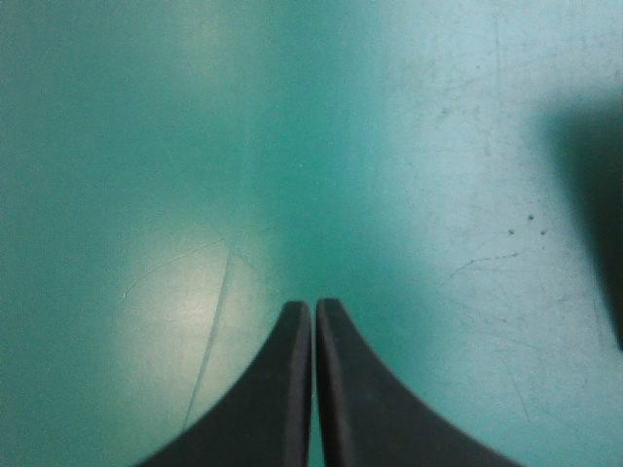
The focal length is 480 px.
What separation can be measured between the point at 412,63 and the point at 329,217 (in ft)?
0.357

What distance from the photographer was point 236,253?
31.0 cm

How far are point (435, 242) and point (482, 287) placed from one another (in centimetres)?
3.6

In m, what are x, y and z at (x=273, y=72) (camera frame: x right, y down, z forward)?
(-0.023, -0.090, 0.317)

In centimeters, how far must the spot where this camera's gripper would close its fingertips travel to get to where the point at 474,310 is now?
18.9

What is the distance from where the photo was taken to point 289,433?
6.5cm

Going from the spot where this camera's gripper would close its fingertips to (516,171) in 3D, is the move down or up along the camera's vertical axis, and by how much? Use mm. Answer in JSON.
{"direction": "up", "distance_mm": 54}

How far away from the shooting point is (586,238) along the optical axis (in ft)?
0.900

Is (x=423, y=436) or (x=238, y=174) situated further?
(x=238, y=174)

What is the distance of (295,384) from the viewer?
0.080m

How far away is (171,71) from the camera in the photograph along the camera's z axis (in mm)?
331

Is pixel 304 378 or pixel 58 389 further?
pixel 58 389

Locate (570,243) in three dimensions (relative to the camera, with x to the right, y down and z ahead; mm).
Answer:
(149, 19, 276)

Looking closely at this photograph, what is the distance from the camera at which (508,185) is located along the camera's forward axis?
0.285m

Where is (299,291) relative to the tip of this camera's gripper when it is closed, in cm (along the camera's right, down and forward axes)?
(-0.7, 2.0, 18.1)

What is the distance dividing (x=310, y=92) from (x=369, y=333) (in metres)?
0.156

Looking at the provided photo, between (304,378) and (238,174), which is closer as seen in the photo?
(304,378)

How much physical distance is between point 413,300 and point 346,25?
17.8 centimetres

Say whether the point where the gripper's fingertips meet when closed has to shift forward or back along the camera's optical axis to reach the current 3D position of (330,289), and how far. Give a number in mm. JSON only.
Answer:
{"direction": "forward", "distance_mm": 177}

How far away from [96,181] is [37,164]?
0.048 meters

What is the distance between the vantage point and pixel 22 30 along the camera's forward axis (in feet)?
1.166

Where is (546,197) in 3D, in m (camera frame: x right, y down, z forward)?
(0.138, -0.007, 0.280)

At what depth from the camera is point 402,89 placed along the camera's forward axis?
11.84 inches

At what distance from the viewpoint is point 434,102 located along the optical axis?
0.297 metres

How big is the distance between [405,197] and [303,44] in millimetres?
120
